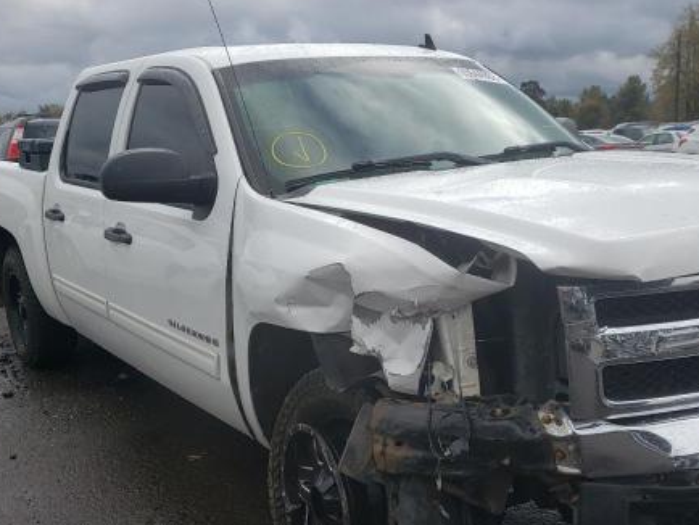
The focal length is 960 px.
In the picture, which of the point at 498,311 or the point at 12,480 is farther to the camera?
the point at 12,480

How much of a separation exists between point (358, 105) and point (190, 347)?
1184mm

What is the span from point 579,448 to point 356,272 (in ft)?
2.55

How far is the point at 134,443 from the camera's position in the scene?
520 cm

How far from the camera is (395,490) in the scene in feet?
8.74

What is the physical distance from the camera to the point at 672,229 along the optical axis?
2.43m

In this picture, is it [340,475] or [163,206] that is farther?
[163,206]

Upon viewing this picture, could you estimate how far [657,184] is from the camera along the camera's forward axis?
292 cm

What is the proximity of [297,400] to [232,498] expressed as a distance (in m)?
1.29

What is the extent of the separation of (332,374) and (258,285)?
0.47 metres

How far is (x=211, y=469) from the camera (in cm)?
472

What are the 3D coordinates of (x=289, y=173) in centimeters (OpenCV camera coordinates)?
(-22, -33, 354)

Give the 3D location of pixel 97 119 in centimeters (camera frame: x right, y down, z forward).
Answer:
(-132, -75, 517)

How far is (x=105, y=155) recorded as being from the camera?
16.1ft

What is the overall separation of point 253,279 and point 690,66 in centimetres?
8254

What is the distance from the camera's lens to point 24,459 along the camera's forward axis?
5.04 m

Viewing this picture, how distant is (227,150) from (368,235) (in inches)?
43.5

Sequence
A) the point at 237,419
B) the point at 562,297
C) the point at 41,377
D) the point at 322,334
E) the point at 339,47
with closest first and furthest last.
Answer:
the point at 562,297 → the point at 322,334 → the point at 237,419 → the point at 339,47 → the point at 41,377

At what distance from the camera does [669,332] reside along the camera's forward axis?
2421 millimetres

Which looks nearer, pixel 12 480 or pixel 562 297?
pixel 562 297

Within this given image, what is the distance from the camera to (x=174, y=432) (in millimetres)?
5354

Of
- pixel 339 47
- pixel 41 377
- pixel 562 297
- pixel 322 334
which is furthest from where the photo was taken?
pixel 41 377

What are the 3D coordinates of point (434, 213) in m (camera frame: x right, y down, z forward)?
(0.24, -0.14, 2.74)
